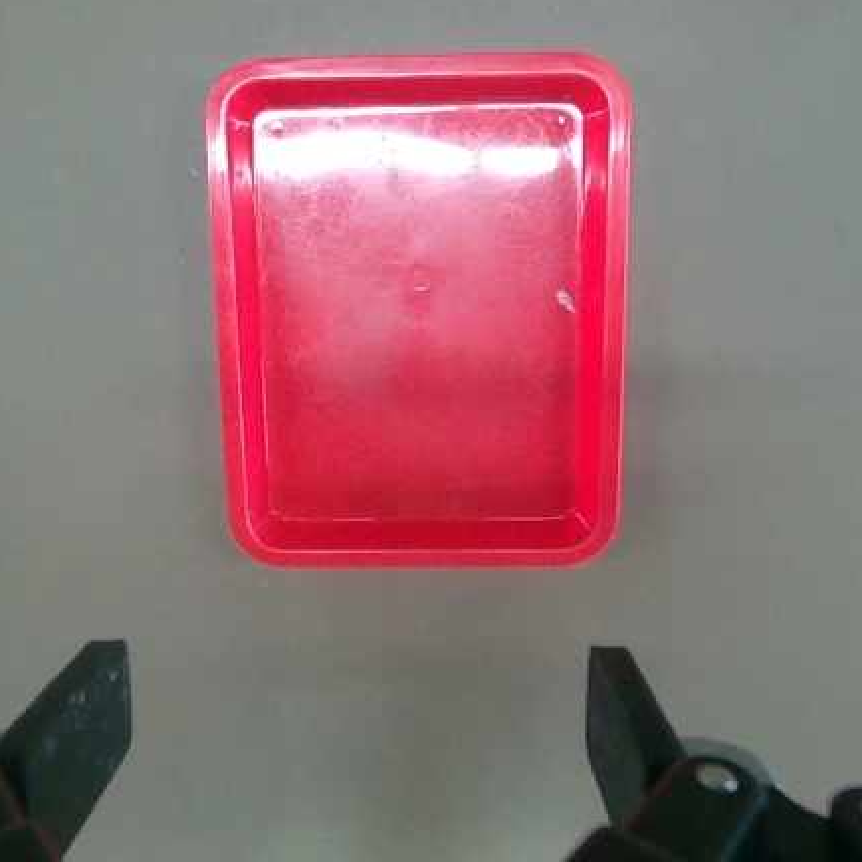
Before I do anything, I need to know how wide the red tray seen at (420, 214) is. 10.3 inches.
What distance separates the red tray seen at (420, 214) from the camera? 20.6 inches.
